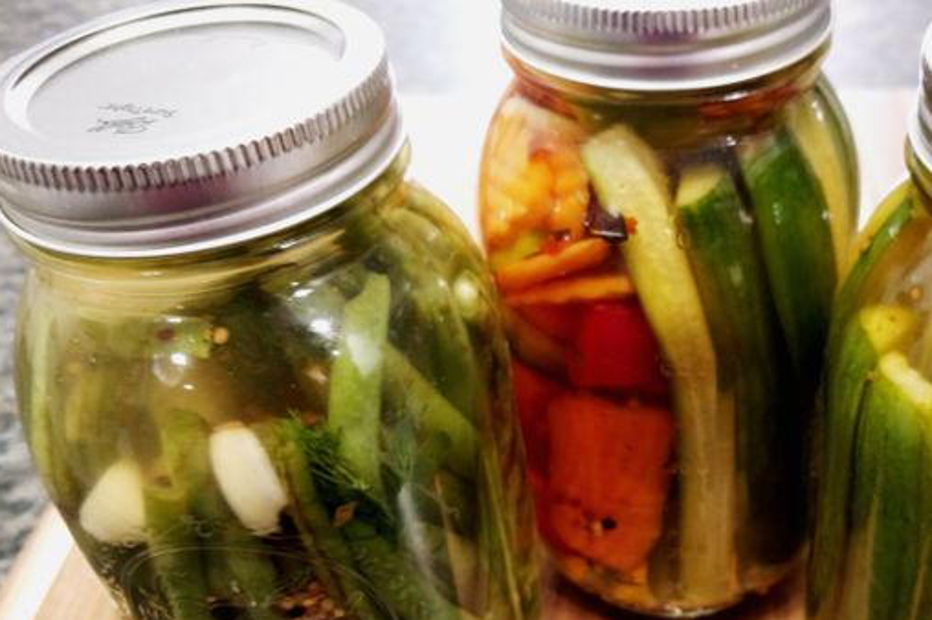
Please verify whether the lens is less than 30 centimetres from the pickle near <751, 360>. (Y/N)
N.
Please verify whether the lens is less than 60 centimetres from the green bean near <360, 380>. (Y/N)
Y.
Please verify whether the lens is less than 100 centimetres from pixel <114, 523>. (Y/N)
Y.
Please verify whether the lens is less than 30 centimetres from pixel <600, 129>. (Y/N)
N.
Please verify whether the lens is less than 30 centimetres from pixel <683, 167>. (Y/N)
N.
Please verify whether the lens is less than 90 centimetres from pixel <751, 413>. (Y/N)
Y.
